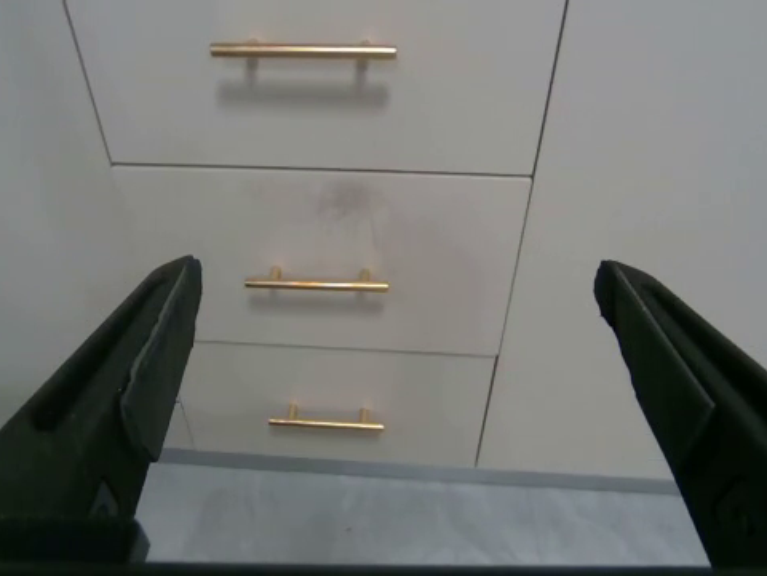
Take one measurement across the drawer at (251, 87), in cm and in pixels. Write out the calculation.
Actual size ≈ 39.0 cm
Opposite edges: (91, 87), (547, 87)
Apparent size = 547 - 91 = 456 px
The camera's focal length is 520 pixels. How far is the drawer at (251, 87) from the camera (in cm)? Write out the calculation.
Distance from the camera = focal length * actual size / apparent size = 520 * 39.0 / 456 = 44.5 cm
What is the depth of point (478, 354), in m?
0.624
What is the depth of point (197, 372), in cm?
68.5
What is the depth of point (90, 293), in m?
0.613
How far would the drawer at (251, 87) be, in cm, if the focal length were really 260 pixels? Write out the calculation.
Distance from the camera = focal length * actual size / apparent size = 260 * 39.0 / 456 = 22.2 cm
